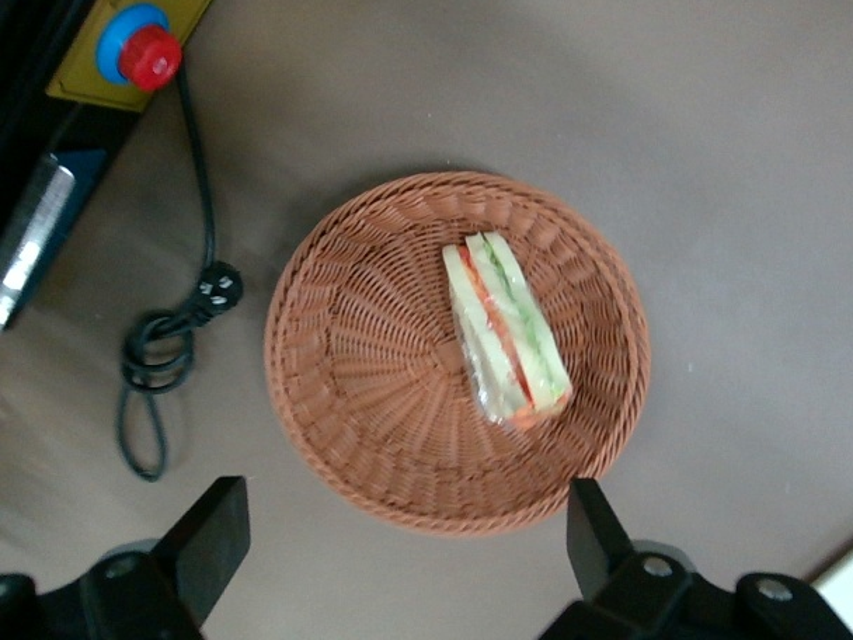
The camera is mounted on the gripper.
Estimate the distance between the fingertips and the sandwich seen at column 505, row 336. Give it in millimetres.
Close to 206 millimeters.
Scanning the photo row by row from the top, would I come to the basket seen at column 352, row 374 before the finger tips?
Yes.
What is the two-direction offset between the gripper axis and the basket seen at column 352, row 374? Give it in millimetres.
It's 71 millimeters left and 52 millimeters down.
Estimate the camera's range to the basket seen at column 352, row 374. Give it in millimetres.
It's 465 millimeters away.
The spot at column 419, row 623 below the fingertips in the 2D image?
Yes.
